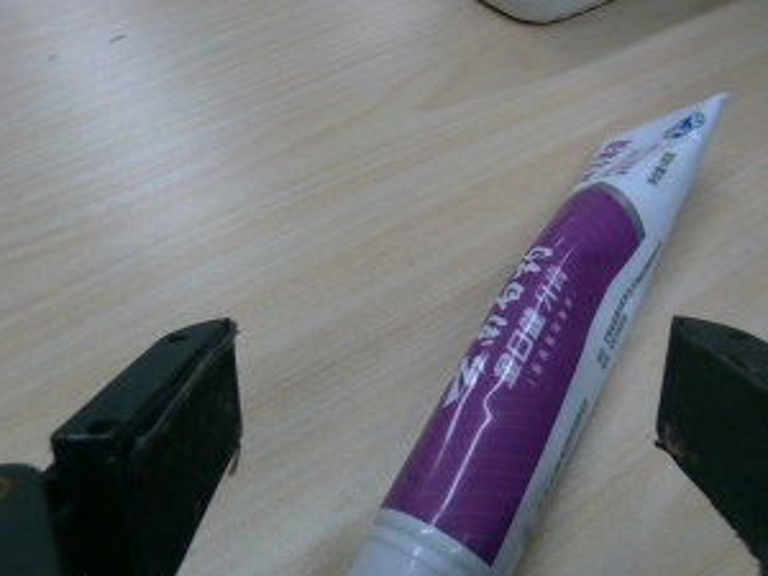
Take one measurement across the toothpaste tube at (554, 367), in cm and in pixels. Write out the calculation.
Real size ≈ 3.3 cm
Edges: (480, 329), (600, 391)
Size in the image = √((600 − 480)² + (391 − 329)²) = 135 px
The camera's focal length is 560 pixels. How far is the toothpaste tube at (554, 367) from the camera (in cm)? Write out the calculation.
Distance = focal length × real size ÷ size in the image = 560 × 3.3 ÷ 135 = 13.7 cm
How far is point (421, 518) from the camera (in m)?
0.106
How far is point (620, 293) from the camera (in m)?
0.145
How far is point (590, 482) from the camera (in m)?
0.135
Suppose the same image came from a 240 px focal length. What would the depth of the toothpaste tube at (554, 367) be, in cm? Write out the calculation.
Distance = focal length × real size ÷ size in the image = 240 × 3.3 ÷ 135 = 5.9 cm
